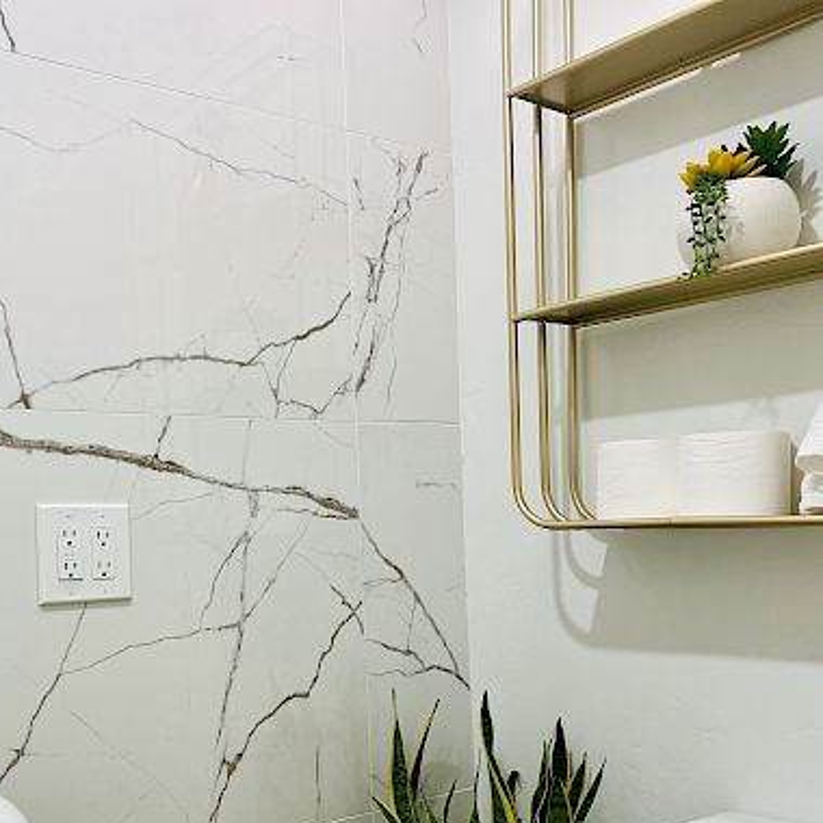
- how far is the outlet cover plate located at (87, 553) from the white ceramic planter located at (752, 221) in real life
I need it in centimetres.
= 83
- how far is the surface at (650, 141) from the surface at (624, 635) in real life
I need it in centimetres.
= 61
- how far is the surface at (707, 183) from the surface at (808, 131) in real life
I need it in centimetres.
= 14
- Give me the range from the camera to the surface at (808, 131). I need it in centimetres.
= 192
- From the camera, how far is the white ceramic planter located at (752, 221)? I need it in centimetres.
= 187
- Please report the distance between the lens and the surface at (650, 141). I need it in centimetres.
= 208
